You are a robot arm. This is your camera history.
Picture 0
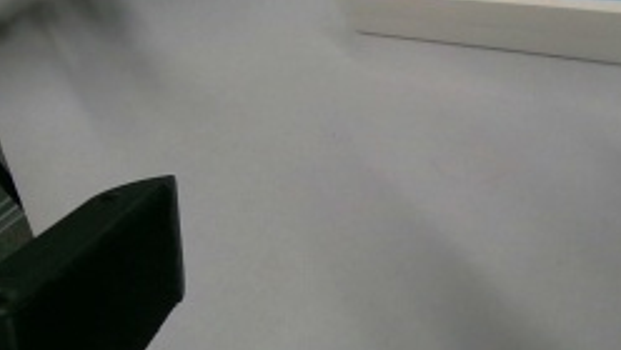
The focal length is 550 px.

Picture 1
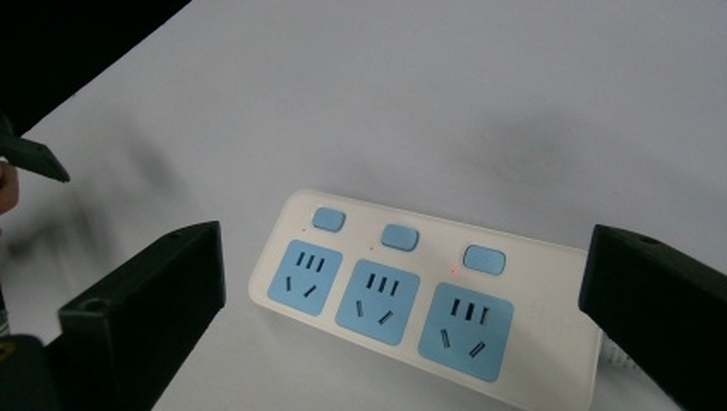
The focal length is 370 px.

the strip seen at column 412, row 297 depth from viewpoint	173 millimetres.
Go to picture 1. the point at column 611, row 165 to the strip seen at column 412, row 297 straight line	132 millimetres.
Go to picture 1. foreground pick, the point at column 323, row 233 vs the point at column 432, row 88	The point at column 323, row 233.
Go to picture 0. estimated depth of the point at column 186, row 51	301 millimetres.
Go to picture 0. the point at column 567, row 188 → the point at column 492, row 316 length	51 millimetres.
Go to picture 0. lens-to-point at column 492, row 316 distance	168 millimetres.
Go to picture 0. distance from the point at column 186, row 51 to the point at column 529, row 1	185 millimetres.
